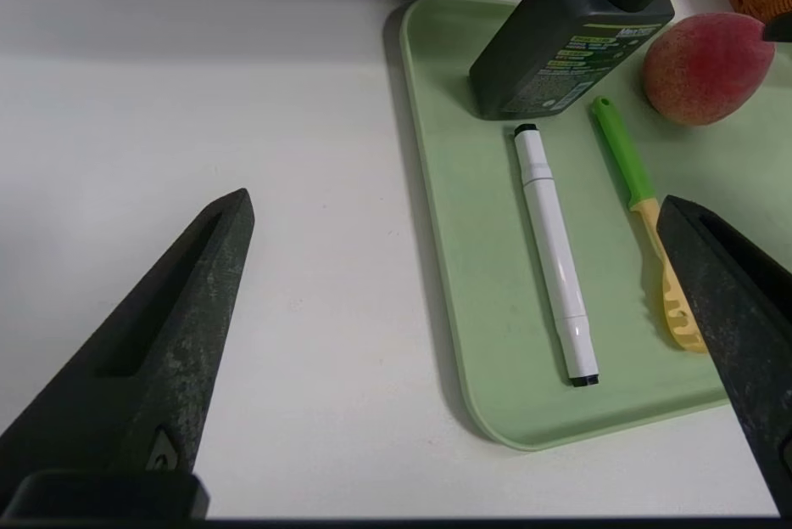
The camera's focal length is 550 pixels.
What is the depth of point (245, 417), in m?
0.241
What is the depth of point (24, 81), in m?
0.253
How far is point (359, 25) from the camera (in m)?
0.328
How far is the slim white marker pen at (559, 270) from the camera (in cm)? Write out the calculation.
Real span ≈ 15.1 cm
Edges: (525, 124), (586, 385)
Apparent span = √((586 - 525)² + (385 - 124)²) = 268 px
Depth = focal length × real span / apparent span = 550 × 15.1 / 268 = 31.0 cm
